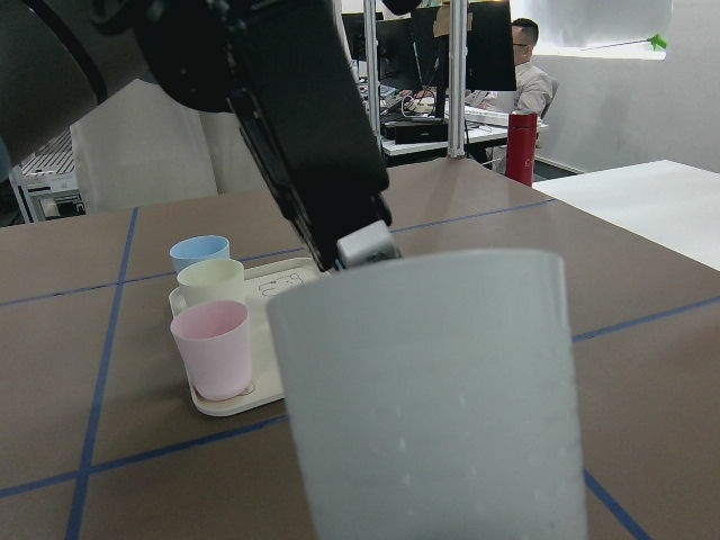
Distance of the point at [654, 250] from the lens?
Estimated at 0.781 meters.
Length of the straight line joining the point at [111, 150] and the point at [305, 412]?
~1.650 meters
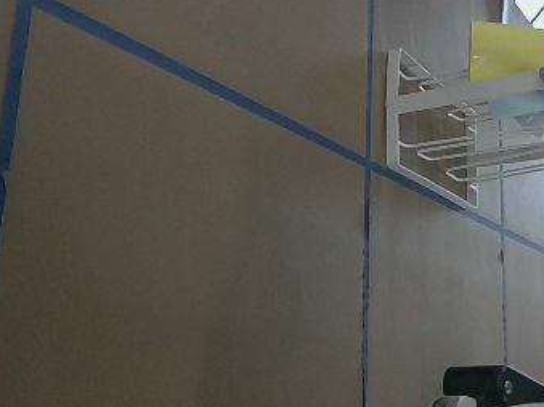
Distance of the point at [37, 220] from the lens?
Estimated at 0.413 meters.
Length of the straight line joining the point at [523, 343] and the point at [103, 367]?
~0.804 meters
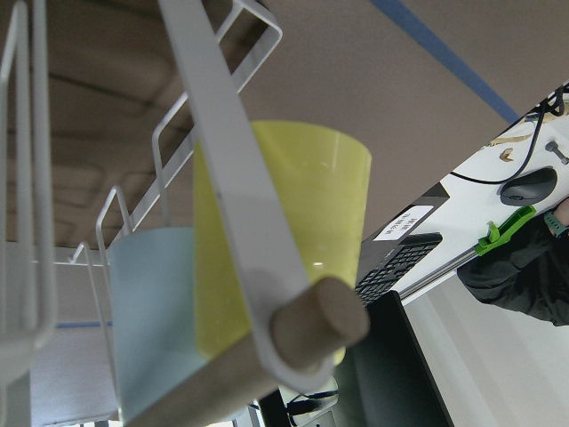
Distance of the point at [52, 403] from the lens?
Estimated at 0.586 meters.
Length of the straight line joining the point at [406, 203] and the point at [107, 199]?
~0.294 meters
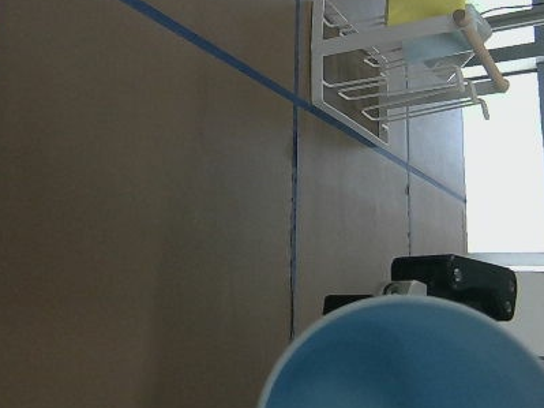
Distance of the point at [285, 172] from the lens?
Estimated at 0.667 meters.
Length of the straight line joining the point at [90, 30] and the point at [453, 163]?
~1.023 meters
